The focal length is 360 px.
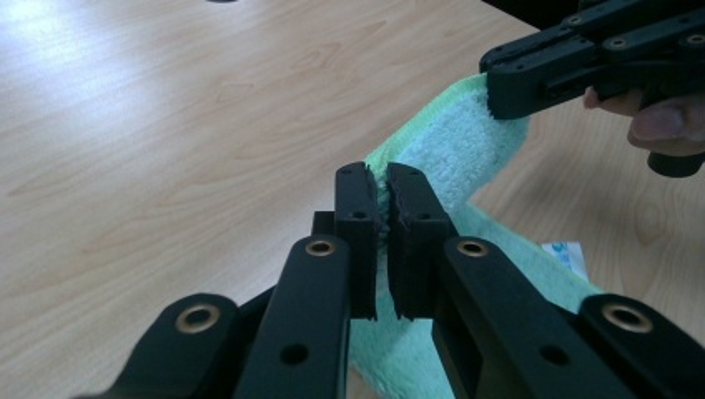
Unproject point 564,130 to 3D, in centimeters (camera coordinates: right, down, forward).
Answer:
(17.9, -5.7, 30.0)

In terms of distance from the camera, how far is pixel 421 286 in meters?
0.081

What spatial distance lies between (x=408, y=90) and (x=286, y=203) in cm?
15.3

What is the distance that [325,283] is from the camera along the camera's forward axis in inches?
2.48

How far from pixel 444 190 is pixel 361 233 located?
6.0 centimetres

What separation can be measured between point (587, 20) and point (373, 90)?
157mm

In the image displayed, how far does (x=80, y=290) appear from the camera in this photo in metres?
0.163

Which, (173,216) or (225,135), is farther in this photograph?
(225,135)

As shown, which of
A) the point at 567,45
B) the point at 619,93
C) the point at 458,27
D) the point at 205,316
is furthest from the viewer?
the point at 458,27

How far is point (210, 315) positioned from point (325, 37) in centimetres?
31.2

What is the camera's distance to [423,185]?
9.3 centimetres

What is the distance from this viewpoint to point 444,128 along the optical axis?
137mm

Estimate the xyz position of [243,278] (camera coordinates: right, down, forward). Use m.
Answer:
(-0.053, 0.040, 0.179)

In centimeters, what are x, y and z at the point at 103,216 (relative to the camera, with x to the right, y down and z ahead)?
(-12.8, 0.9, 18.6)

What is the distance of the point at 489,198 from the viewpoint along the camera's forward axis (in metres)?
0.239

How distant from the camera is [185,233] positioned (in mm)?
188

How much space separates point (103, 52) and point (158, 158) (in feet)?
0.392

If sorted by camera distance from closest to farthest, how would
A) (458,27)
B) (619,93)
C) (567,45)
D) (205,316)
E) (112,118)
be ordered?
(205,316)
(567,45)
(619,93)
(112,118)
(458,27)

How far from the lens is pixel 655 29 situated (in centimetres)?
13.7

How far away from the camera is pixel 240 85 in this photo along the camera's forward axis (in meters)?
0.266

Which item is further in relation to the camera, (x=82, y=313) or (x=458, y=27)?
(x=458, y=27)

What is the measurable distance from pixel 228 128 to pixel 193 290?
0.368 feet

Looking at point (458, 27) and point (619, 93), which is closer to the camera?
point (619, 93)
